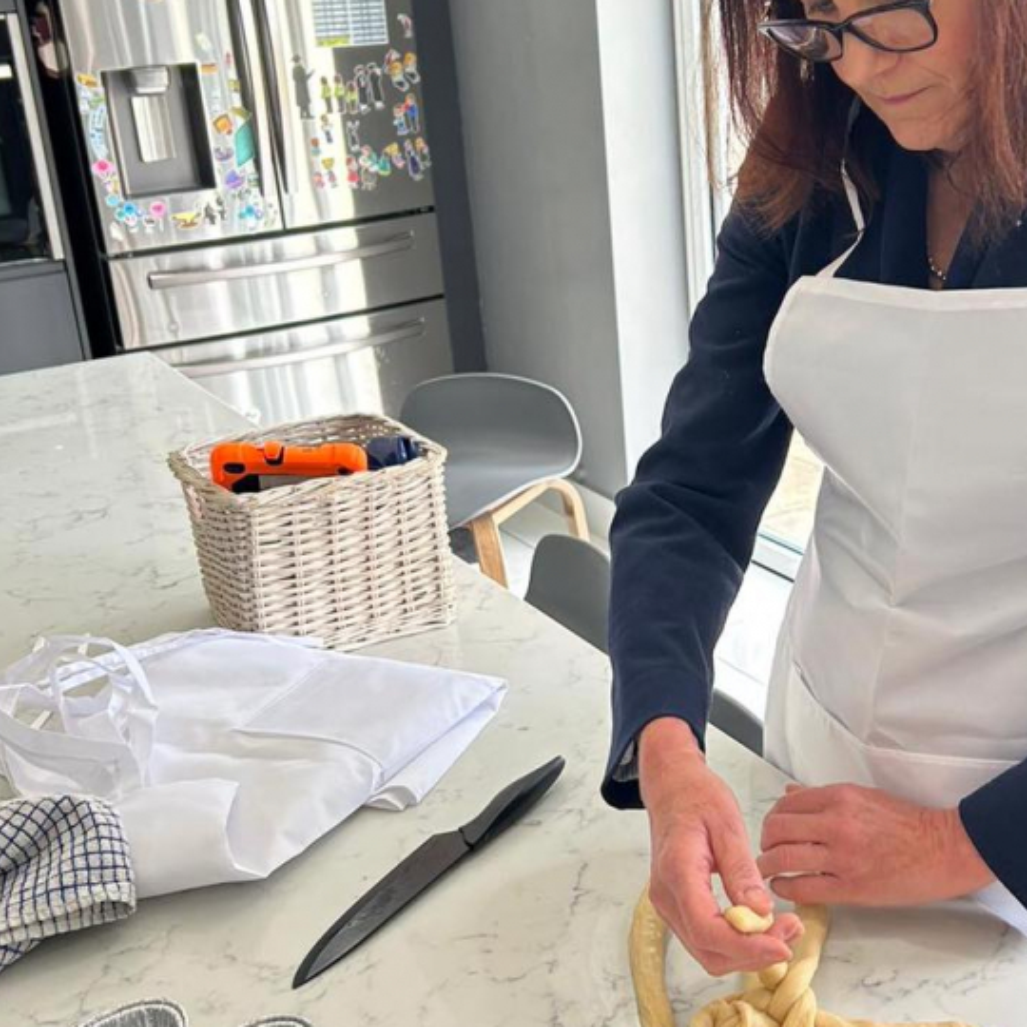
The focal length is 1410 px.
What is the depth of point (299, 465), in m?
1.227
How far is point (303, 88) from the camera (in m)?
3.271
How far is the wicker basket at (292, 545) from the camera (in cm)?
122.1
